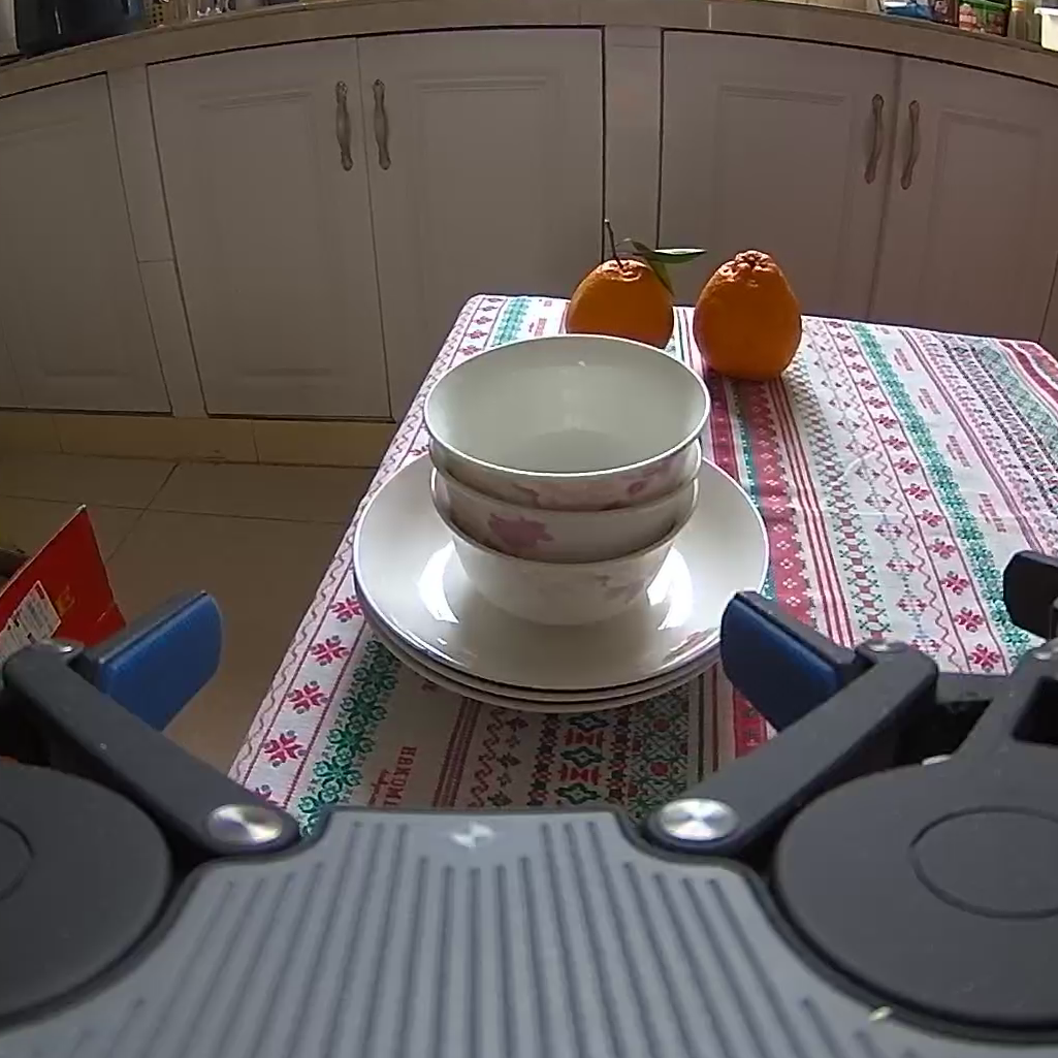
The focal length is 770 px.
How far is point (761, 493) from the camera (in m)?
0.424
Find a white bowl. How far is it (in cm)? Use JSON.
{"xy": [545, 423], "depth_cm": 32.8}
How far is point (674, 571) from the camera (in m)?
0.331
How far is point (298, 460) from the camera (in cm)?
146.0
